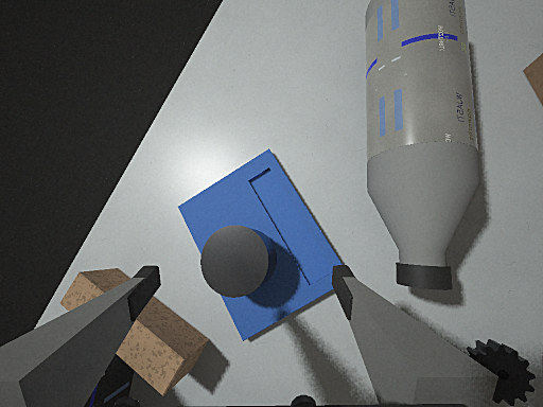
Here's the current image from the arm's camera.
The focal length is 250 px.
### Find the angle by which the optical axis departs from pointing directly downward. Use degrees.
14 degrees

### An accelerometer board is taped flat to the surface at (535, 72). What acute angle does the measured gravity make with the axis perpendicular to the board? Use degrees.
90 degrees

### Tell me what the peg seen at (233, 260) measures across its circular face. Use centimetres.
5 centimeters

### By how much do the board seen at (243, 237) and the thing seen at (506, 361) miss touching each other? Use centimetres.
9 centimeters

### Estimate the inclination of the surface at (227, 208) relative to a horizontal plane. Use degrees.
0 degrees

